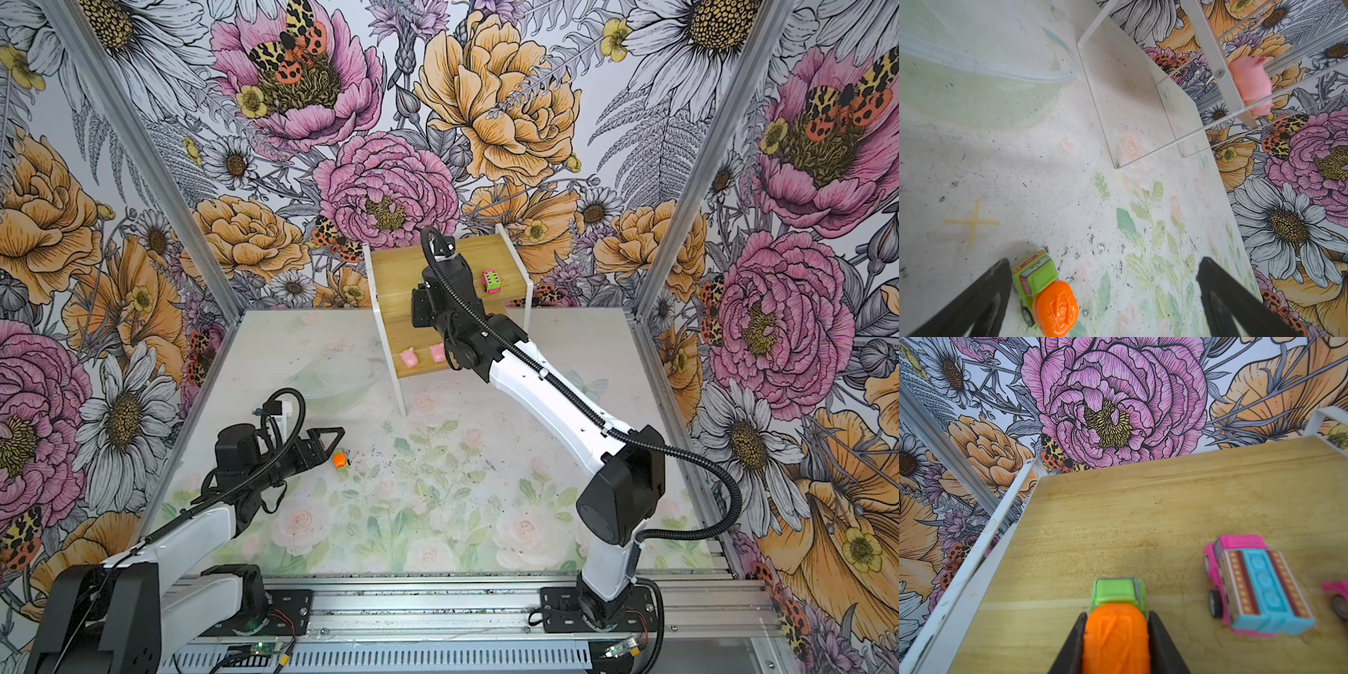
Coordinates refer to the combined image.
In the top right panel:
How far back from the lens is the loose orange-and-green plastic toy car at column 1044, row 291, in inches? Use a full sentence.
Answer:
Measured from the camera, the loose orange-and-green plastic toy car at column 1044, row 291 is 4.9 inches away.
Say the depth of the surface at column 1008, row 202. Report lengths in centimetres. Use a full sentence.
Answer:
In camera coordinates, the surface at column 1008, row 202 has a depth of 15.0 centimetres.
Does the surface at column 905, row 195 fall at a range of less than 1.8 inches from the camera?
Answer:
Nope
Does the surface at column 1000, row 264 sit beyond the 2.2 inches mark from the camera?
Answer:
Yep
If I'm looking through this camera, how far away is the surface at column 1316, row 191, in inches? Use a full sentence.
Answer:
From the viewpoint of this photo, the surface at column 1316, row 191 is 26.3 inches away.
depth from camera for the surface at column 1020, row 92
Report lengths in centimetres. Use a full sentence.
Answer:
The z-distance from the camera to the surface at column 1020, row 92 is 18.9 centimetres.
